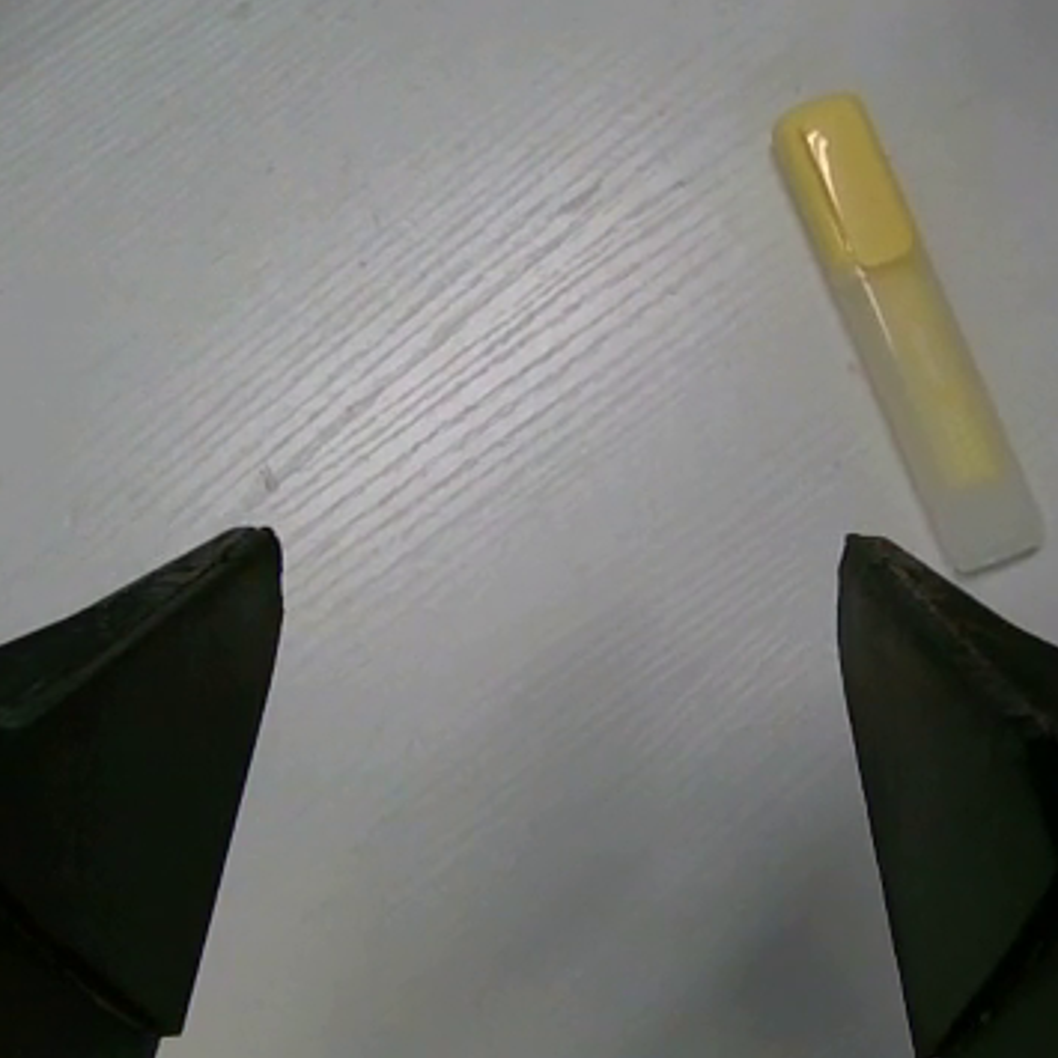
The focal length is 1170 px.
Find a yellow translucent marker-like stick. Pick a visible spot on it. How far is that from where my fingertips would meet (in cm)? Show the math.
Where the fingertips would meet: pixel (552, 560), depth ~ 14.9 cm
Yellow translucent marker-like stick: pixel (844, 192), depth ~ 27.4 cm
Forward = object depth - fingertip depth = 27.4 - 14.9 = 12.5 cm
Right of the fingertips ~ 6.4 cm
Down from the fingertips ~ -7.2 cm
Total distance = sqrt(forward**2 + right**2 + down**2) = sqrt(12.5**2 + 6.4**2 + (-7.2)**2) = 15.8 cm
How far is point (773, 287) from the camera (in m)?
0.286
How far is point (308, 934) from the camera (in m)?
0.268
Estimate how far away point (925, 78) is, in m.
0.292
